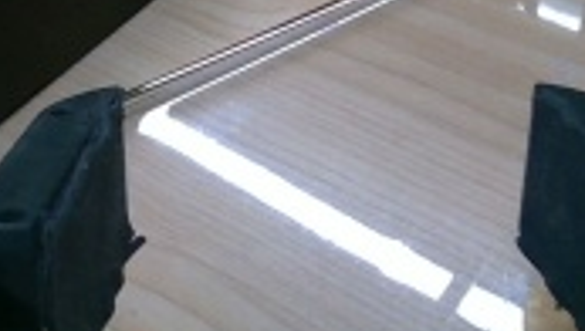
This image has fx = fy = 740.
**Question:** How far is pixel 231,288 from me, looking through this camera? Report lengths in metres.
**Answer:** 0.20

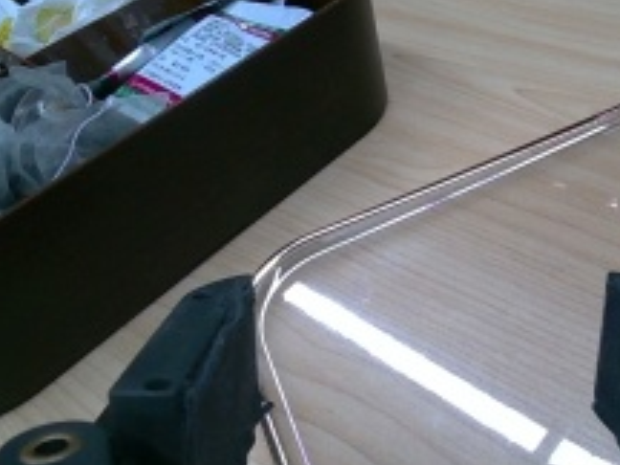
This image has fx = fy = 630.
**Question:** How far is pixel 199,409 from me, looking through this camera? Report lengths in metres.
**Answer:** 0.07

